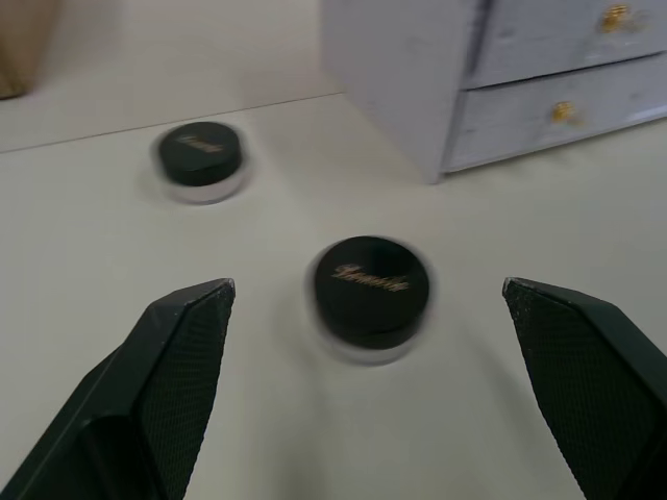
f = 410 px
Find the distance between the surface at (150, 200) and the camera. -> 9.5 inches
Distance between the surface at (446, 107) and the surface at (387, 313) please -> 4.6 inches
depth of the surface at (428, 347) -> 6.6 inches
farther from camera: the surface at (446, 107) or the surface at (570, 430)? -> The surface at (446, 107)
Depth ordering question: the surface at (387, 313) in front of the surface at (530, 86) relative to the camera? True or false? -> True
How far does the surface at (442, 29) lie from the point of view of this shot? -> 7.5 inches
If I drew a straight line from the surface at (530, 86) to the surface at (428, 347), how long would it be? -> 5.8 inches
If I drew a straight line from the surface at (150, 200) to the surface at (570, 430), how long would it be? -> 9.2 inches
